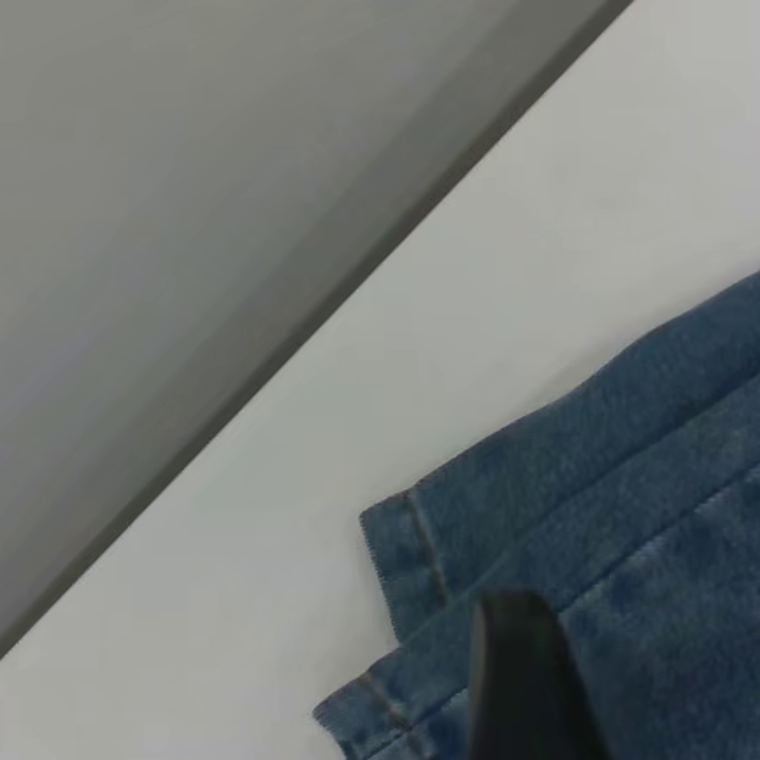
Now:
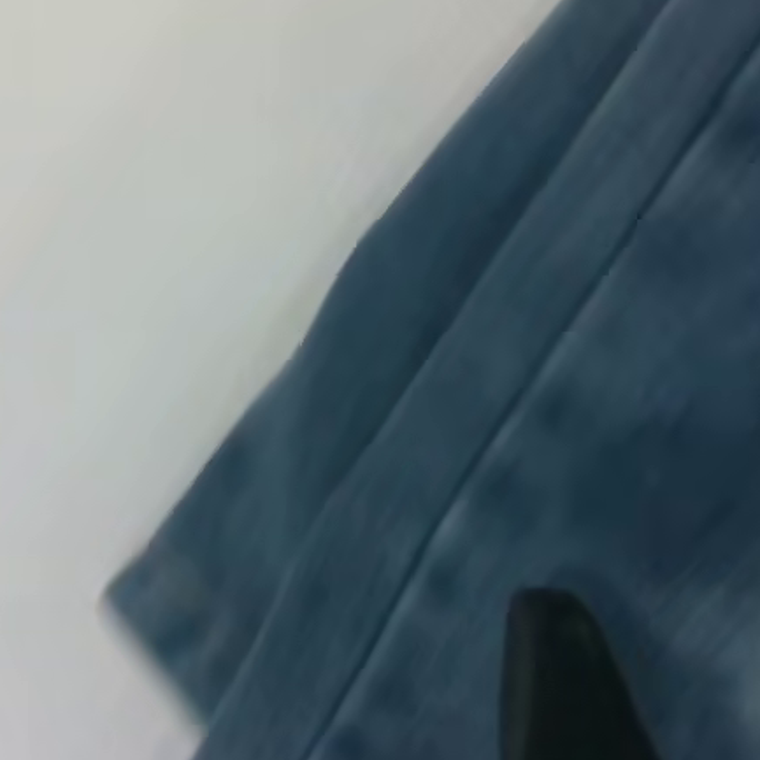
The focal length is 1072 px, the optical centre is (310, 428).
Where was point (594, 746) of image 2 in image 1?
on the gripper
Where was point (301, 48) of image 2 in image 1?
out of view
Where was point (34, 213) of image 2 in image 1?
[731, 170]
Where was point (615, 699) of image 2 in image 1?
on the gripper
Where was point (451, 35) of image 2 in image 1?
out of view
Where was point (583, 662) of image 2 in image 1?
on the gripper
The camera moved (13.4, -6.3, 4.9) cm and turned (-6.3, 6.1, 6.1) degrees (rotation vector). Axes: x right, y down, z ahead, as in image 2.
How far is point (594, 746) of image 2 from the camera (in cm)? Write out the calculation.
Same point in image 1: it moves with the camera, so can't triangulate
Depth: about 9.1 cm
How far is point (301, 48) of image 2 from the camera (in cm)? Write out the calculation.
Same point in image 1: out of view, so can't triangulate
Depth: about 22.3 cm
